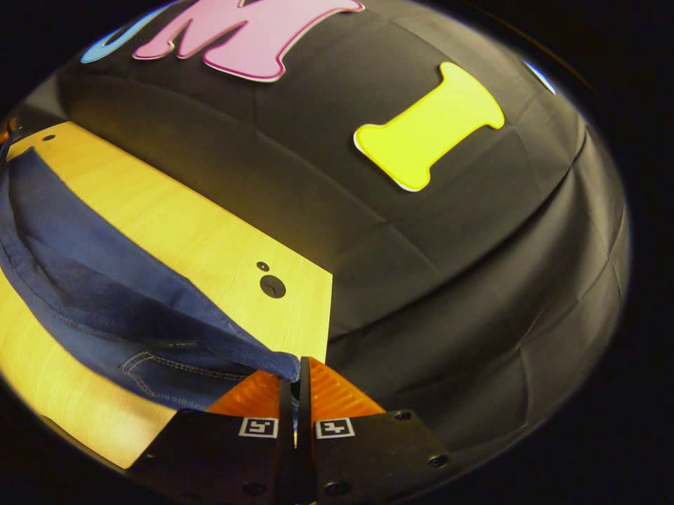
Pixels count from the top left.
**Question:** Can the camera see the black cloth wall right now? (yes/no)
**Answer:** yes

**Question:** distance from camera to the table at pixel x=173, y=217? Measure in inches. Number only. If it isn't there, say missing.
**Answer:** 13.2

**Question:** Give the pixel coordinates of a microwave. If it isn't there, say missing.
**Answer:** missing

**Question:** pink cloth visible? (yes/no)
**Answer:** no

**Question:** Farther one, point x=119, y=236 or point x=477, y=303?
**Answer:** point x=477, y=303

